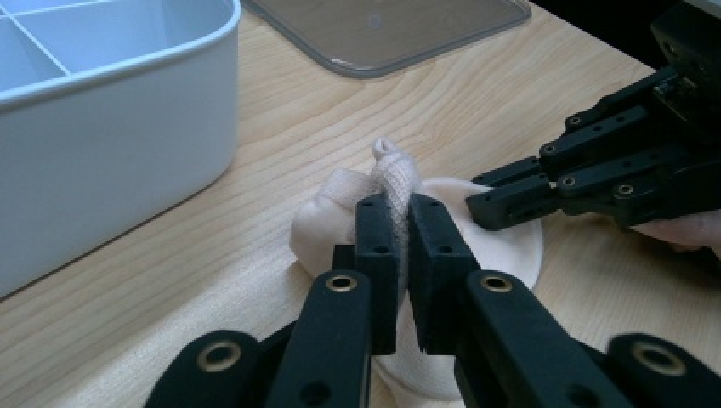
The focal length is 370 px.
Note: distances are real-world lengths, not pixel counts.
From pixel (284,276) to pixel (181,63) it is 91 millimeters.
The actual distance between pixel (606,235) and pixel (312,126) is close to 191 millimeters.
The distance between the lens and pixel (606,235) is 223 millimeters.
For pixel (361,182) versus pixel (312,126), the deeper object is pixel (312,126).
